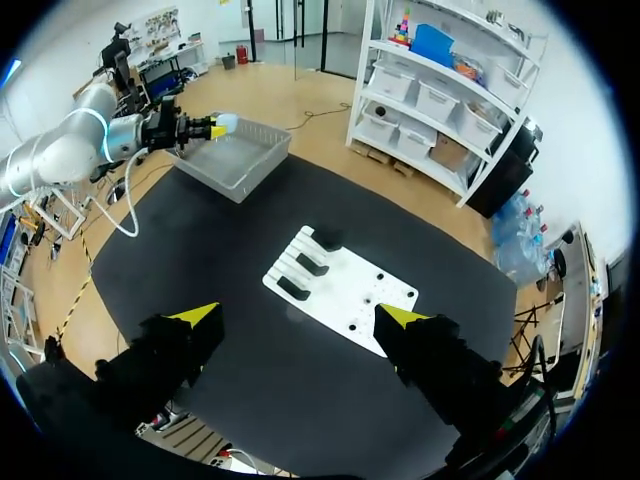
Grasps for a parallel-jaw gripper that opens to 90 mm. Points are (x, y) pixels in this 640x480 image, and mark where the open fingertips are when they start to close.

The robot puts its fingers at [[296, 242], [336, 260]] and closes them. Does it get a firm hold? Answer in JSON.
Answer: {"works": false, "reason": "slips"}

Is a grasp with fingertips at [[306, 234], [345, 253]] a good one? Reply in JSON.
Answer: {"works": true}

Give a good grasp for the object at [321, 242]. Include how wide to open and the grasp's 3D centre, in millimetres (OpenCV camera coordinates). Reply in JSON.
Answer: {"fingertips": [[307, 235], [342, 255]], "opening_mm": 85, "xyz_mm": [37, 25, 439]}

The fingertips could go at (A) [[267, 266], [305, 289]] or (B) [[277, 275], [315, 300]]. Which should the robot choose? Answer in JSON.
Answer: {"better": "B", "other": "finger_hits_object"}

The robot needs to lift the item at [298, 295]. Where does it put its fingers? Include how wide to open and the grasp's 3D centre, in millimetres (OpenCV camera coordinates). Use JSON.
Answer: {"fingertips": [[286, 299], [299, 282]], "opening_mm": 41, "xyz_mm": [-26, 110, 390]}

